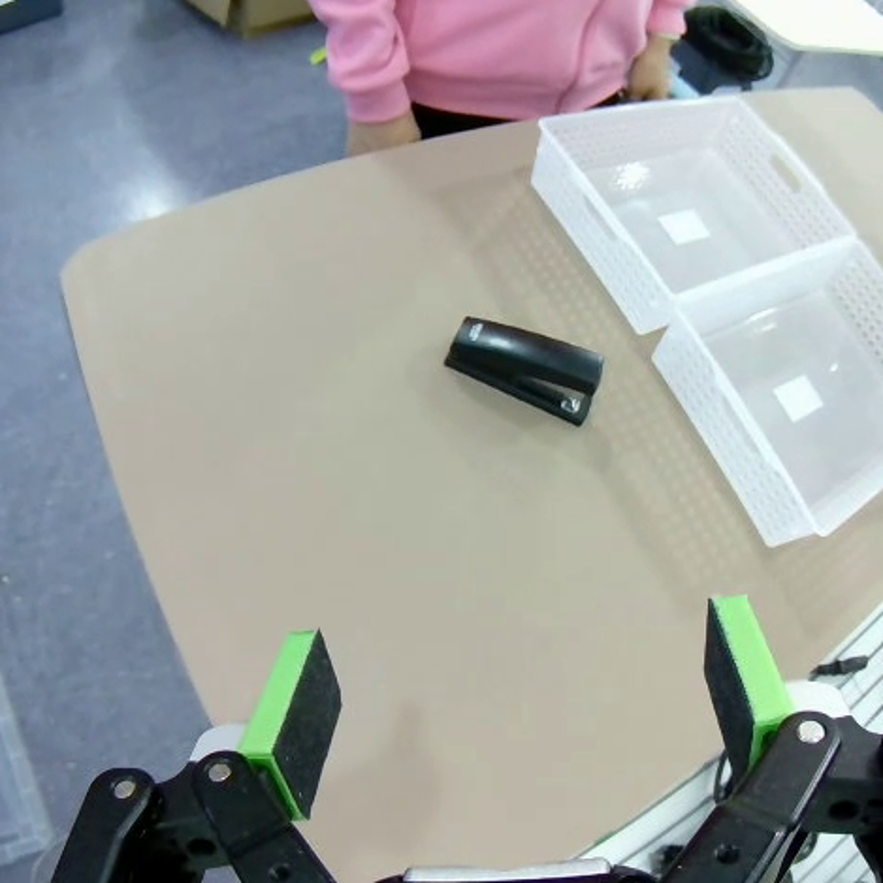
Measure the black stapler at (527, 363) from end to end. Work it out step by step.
True size ~ 11.0 cm
Edges: (457, 332), (593, 392)
Apparent size = sqrt((593 - 457)**2 + (392 - 332)**2) = 149 px
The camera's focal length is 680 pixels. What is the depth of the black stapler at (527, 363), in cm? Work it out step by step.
Distance from the camera = focal length * true size / apparent size = 680 * 11.0 / 149 = 50.2 cm
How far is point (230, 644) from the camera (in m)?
0.422
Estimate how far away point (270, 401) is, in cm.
49.7
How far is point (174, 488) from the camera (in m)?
0.458
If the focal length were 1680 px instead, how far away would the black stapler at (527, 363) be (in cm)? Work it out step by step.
Distance from the camera = focal length * true size / apparent size = 1680 * 11.0 / 149 = 124.0 cm
